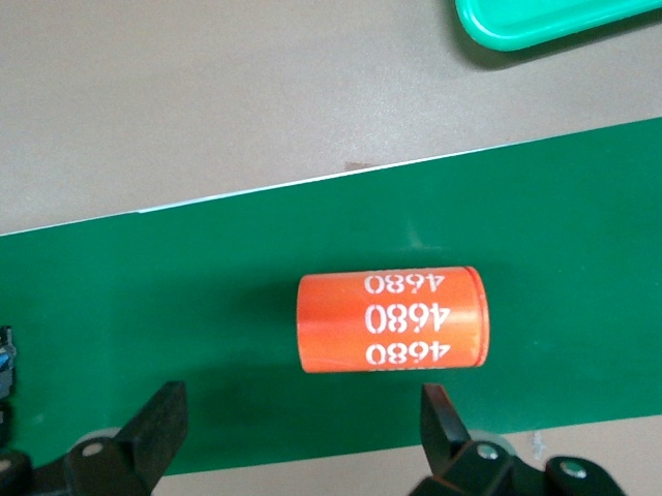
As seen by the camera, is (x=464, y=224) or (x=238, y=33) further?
(x=238, y=33)

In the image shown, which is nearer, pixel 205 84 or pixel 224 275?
pixel 224 275

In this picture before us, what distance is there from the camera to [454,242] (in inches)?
7.86

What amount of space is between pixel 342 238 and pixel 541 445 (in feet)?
0.726

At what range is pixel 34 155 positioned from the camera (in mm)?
282

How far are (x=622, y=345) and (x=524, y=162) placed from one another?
105 millimetres

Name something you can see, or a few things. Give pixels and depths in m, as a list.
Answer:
- orange numbered cylinder (390, 319): 0.161 m

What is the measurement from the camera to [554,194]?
19.4 cm

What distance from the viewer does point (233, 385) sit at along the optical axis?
0.214m

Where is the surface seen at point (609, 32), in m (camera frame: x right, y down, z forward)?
(0.173, -0.136, 0.248)

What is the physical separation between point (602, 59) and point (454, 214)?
160 mm

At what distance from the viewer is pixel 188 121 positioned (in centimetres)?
27.2

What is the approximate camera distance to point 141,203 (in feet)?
0.922

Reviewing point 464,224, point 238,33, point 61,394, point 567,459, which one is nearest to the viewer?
point 567,459

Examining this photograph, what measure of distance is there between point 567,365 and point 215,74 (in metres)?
0.273

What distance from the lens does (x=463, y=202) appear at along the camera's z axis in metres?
0.197

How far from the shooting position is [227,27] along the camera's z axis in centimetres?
26.3

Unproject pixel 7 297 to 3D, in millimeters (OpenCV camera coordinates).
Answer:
(-177, 26, 215)
